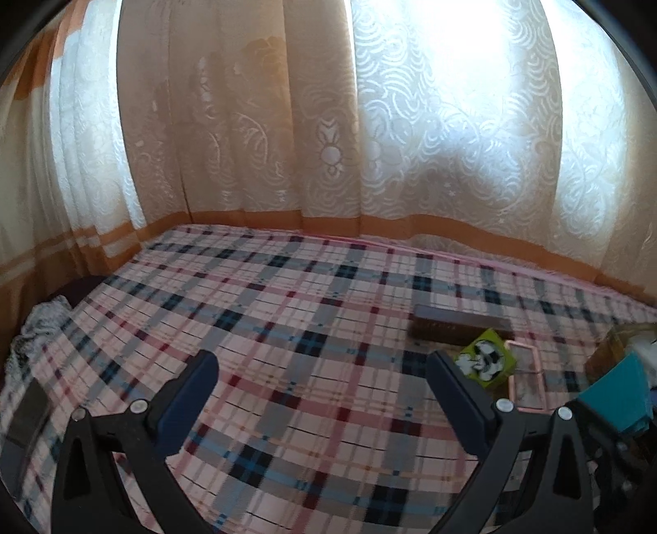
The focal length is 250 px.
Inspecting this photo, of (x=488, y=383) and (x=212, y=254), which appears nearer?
(x=488, y=383)

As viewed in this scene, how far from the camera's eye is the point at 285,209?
14.09 inches

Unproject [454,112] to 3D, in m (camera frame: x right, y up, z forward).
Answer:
(0.166, 0.209, 0.227)

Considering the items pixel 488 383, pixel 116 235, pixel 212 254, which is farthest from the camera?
pixel 116 235

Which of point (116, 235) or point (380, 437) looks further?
point (116, 235)

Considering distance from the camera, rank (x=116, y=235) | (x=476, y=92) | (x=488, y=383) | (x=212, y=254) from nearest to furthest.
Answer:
(x=488, y=383) < (x=476, y=92) < (x=212, y=254) < (x=116, y=235)

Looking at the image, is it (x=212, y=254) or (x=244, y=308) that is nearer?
(x=244, y=308)

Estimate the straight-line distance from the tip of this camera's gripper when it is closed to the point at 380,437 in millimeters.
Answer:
72

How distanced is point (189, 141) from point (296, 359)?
1.200ft

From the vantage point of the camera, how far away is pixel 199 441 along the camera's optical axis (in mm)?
127

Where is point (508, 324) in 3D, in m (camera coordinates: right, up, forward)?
(0.158, -0.036, 0.166)

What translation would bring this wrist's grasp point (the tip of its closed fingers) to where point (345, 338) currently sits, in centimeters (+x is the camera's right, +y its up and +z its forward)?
(2.1, -1.2, 7.1)

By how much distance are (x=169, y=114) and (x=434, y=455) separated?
1.727 ft

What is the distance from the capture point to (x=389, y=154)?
258mm

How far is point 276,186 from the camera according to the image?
34.0 centimetres

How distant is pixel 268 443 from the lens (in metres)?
0.131

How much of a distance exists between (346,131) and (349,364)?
0.246m

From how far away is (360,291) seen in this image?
249 mm

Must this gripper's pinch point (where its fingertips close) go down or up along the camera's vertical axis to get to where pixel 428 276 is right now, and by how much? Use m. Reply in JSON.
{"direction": "up", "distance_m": 0.040}

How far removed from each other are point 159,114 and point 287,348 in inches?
16.82

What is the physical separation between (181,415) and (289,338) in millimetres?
137

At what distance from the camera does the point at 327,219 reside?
340 mm

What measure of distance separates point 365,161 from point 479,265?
0.192 m

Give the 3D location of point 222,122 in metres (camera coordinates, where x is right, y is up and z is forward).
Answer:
(-0.142, 0.228, 0.288)

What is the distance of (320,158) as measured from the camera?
28.8 centimetres

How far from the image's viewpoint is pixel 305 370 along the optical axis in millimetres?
177

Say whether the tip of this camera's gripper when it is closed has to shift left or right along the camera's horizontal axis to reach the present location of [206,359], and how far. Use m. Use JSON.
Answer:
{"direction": "left", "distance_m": 0.047}
